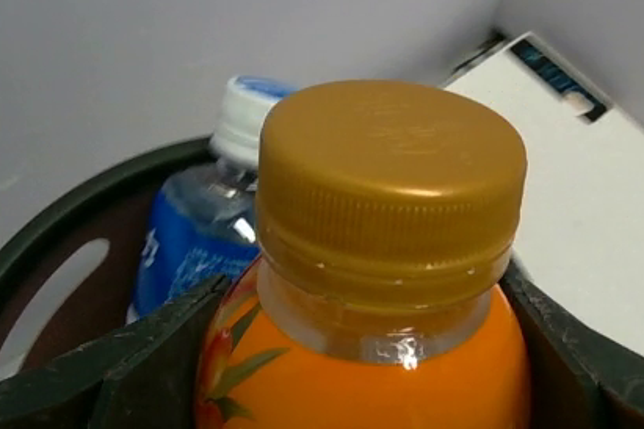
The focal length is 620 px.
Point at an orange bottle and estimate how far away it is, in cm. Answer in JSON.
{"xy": [362, 379], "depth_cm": 9.5}
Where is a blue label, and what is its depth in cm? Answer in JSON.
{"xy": [180, 255], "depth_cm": 19.6}
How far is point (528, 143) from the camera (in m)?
0.549
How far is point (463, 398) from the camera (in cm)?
9.9
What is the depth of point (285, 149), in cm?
8.9
